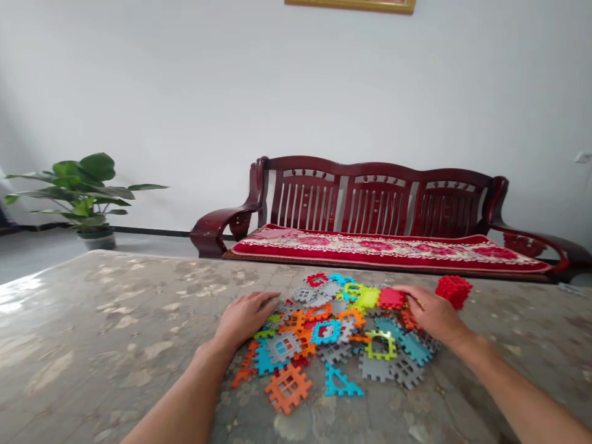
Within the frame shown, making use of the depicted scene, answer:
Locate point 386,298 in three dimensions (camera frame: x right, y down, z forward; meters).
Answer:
(0.180, 0.204, 0.364)

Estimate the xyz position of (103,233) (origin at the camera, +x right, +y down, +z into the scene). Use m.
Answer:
(-1.459, 0.116, 1.834)

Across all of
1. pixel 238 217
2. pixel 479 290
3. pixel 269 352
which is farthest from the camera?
pixel 238 217

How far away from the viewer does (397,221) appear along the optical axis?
1.264 meters

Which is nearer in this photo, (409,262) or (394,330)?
(394,330)

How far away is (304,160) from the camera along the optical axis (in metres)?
1.321

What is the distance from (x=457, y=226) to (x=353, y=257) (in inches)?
37.54

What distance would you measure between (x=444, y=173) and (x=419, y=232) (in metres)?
0.570

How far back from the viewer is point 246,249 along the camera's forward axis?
39.00 inches

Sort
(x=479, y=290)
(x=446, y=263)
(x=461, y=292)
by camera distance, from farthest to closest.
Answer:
(x=446, y=263), (x=479, y=290), (x=461, y=292)

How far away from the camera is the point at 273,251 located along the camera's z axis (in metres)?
0.959

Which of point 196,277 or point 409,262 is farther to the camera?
point 409,262

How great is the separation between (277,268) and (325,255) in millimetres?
345

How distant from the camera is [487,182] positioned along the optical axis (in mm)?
1137

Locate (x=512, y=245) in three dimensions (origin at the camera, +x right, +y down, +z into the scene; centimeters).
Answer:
(132.9, 19.5, 97.1)

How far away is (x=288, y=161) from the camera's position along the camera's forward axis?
134.5 centimetres

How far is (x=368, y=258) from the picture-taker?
2.884 ft

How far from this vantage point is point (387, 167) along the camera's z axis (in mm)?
1223

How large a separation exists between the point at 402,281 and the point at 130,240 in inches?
85.36

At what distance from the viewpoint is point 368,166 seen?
49.16 inches

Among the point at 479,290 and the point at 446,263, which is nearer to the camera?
the point at 479,290

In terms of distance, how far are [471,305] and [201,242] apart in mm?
1025

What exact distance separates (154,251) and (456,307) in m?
2.254
